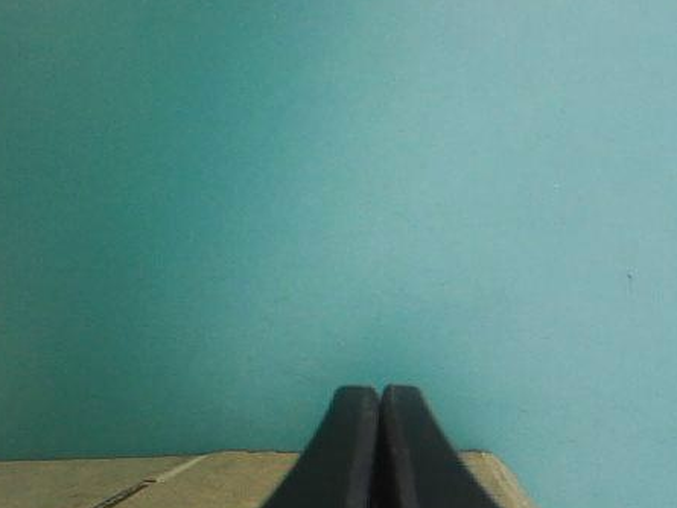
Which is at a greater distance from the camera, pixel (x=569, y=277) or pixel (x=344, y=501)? Pixel (x=569, y=277), I'd say.
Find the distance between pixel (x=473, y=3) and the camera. About 285 millimeters from the camera.
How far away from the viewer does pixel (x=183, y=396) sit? About 282 millimeters from the camera.
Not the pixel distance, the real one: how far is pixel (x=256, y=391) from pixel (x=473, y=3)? About 168 millimeters, straight-line.
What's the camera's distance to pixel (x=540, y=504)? Roughly 268 millimeters from the viewpoint.
